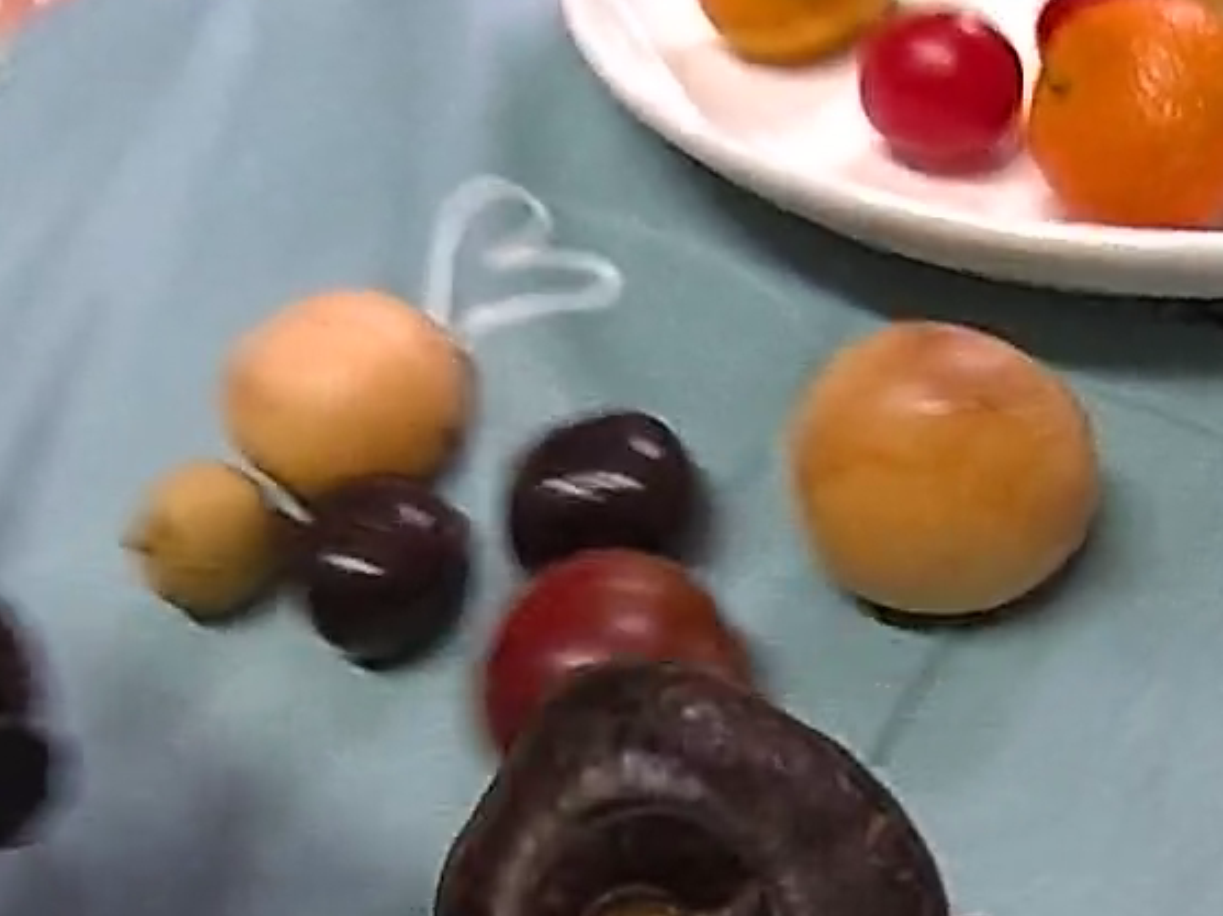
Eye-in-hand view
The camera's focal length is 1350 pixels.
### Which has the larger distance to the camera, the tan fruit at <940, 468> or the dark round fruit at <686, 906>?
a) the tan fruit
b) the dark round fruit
a

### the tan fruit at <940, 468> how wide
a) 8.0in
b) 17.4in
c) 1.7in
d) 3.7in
c

